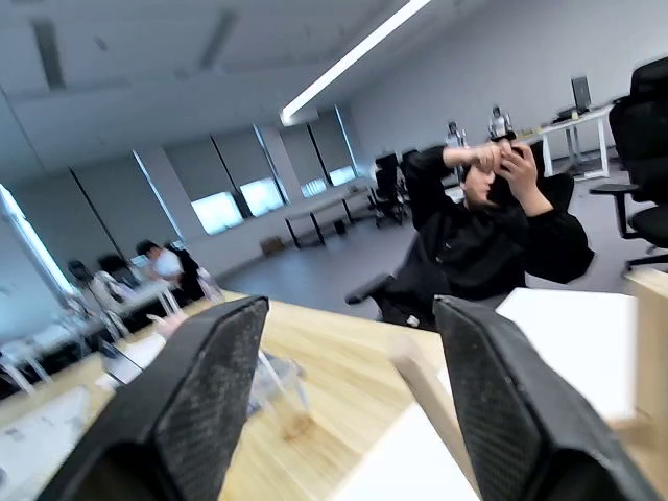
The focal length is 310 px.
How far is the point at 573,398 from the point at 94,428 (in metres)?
0.08

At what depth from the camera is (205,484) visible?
64mm

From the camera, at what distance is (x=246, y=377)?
0.09 metres

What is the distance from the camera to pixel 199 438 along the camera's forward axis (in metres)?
0.06

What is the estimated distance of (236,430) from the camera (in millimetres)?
79

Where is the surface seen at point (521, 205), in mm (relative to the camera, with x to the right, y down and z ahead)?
(506, -197, 901)

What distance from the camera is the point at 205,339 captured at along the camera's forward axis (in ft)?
0.22

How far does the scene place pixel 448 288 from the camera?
1.02m

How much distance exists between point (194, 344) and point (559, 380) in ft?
0.23

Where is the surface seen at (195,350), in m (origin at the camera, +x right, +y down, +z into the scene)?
(-0.030, 0.015, 0.064)

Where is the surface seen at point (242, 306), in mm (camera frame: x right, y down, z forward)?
(-27, 9, 86)

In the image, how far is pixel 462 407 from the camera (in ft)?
0.26

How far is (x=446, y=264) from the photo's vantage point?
104.8 cm

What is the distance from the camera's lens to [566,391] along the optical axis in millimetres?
57
